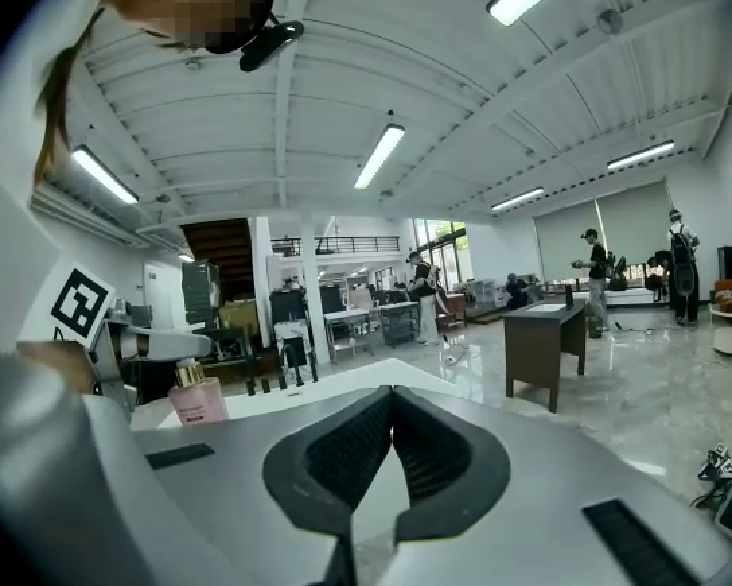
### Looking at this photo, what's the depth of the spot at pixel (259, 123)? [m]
Approximately 1.600 metres

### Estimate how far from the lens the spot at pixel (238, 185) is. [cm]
Approximately 263.5 centimetres

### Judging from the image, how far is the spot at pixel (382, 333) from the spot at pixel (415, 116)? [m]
Approximately 3.711 metres

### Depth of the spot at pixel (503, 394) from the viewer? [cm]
Approximately 147.2 centimetres

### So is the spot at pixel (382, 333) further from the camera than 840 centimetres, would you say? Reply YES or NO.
NO

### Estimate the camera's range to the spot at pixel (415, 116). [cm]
Approximately 169.9 centimetres

